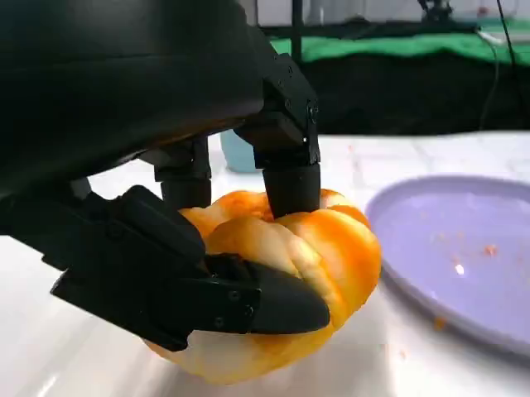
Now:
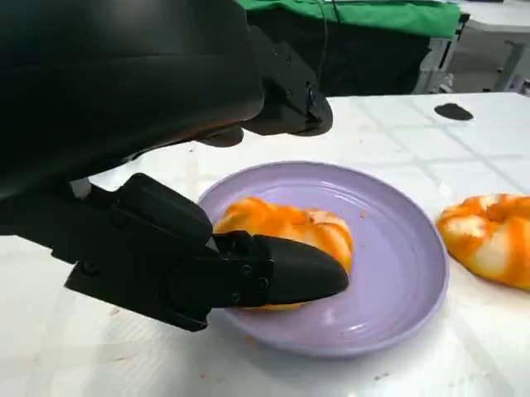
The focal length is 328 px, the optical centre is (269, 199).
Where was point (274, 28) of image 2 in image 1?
[435, 72]
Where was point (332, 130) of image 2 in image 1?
[508, 161]
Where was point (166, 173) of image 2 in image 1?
[330, 181]
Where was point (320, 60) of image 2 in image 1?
[486, 104]
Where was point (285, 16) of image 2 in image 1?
[449, 60]
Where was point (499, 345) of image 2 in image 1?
out of view
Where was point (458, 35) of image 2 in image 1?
out of view
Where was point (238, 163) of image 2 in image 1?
[401, 180]
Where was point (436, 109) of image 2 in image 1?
out of view
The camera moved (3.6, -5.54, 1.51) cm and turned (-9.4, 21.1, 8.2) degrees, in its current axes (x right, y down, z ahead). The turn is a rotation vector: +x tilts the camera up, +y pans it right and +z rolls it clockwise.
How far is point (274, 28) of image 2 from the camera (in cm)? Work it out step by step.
Same point in image 1: (435, 72)
Lens distortion: small
Corrected for the turn = (435, 72) rotated by (9.4, -21.1, -8.2) degrees = (287, 8)
Disparity in y = 8 - 28 = -20 px
Pixels from centre = 8 - 199 = -191 px
Depth = (focal length * move down - pixels from centre * move ahead) / disparity = (328 * (-5.54) - (-191) * 1.51) / (-20) = (-1817.12 - (-288.41)) / (-20) = -1528.71 / (-20) = 76.4 cm
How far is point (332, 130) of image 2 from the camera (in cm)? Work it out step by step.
Same point in image 1: (508, 161)
Lens distortion: small
Corrected for the turn = (508, 161) rotated by (9.4, -21.1, -8.2) degrees = (352, 94)
Disparity in y = 94 - 130 = -36 px
Pixels from centre = 94 - 199 = -105 px
Depth = (focal length * move down - pixels from centre * move ahead) / disparity = (328 * (-5.54) - (-105) * 1.51) / (-36) = (-1817.12 - (-158.55)) / (-36) = -1658.57 / (-36) = 46.1 cm
